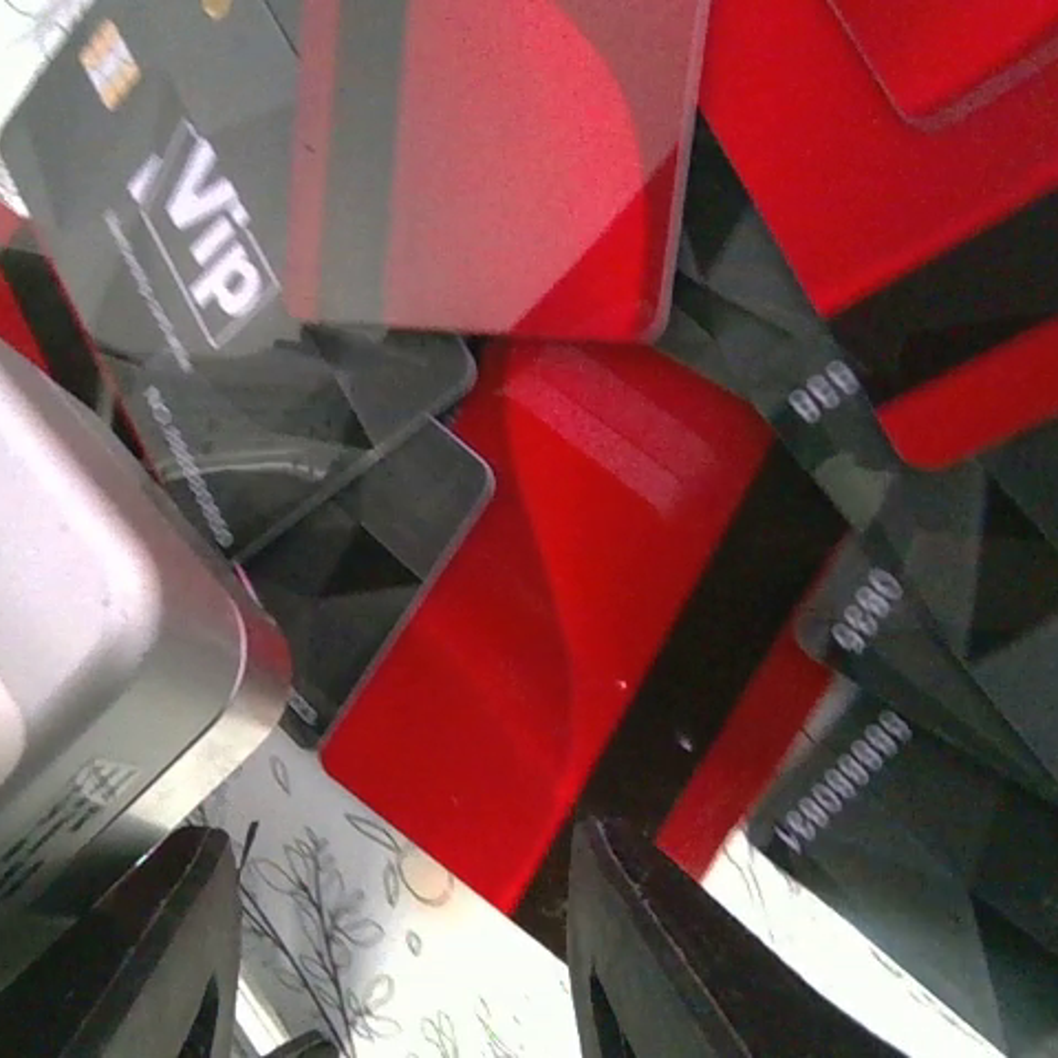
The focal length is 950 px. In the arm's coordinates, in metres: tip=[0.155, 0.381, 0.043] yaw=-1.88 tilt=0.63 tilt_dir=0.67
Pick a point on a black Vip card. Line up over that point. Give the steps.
Black Vip card: pixel (342, 574)
Going straight down, the gripper lands at: (546, 777)
Offset right in the image ≈ -0.031 m
Offset up in the image ≈ 0.024 m
Image right, in the arm's axes = (cos(yaw), sin(yaw)) = (cos(-1.88), sin(-1.88)) = (-0.304, -0.953)
Image up, in the arm's axes = (-sin(yaw), cos(yaw)) = (0.953, -0.304)
Move = offset right · image right + offset up · image up = -0.031 · (-0.304, -0.953) + 0.024 · (0.953, -0.304) = (0.032, 0.022) m
New position = tip + move = (0.155, 0.381) + (0.032, 0.022) = (0.187, 0.403) m
Distance to move = √(0.032² + 0.022²) = 0.039 m
Lined up already (within 0.02 m)? 0.039 ≥ 0.02, so no
